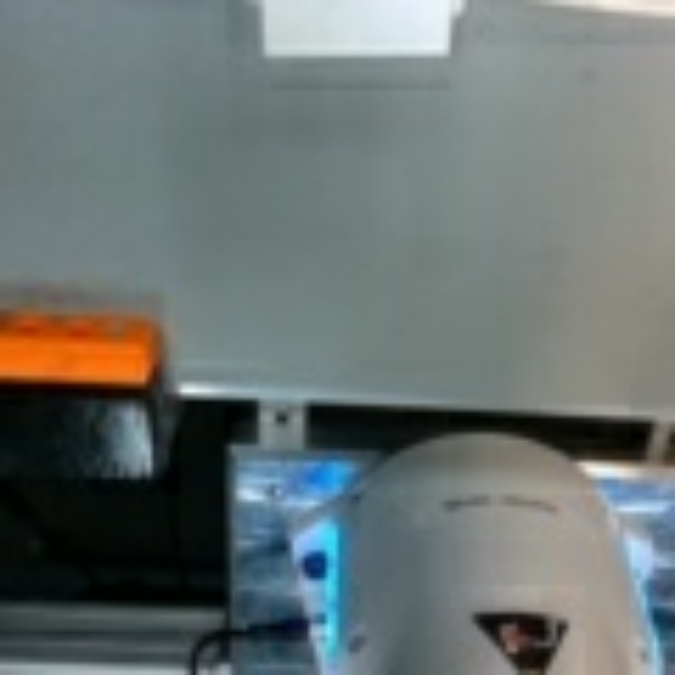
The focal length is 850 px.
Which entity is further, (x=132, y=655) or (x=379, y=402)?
(x=132, y=655)

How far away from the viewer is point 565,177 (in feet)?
0.79

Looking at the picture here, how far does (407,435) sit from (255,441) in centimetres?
7.7

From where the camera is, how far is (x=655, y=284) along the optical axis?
0.844 ft

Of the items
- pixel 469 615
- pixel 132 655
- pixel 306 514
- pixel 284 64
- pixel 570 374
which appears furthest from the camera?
pixel 132 655

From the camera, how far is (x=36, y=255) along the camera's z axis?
0.25 m

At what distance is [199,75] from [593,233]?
119 millimetres

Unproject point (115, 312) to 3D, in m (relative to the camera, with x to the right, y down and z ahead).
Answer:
(-0.076, -0.016, 0.261)

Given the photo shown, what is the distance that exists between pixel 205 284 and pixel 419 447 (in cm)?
18.4

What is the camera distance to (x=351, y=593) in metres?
0.38

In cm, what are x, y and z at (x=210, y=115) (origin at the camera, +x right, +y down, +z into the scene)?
(-4.2, -6.7, 23.2)

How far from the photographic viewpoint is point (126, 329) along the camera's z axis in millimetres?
259

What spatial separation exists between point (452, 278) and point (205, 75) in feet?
0.29

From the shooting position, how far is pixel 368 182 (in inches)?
9.49

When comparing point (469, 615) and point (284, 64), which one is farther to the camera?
point (469, 615)

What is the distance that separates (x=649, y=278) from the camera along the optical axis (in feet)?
0.84

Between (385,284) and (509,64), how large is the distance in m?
0.07

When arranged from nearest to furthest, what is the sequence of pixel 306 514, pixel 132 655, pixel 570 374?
pixel 570 374, pixel 306 514, pixel 132 655

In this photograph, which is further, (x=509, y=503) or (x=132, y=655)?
(x=132, y=655)

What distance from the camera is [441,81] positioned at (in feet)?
0.75

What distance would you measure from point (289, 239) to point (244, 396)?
2.32 inches

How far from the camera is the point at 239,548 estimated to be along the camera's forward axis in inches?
17.67

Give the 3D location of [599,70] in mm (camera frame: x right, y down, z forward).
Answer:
(62, -78, 228)
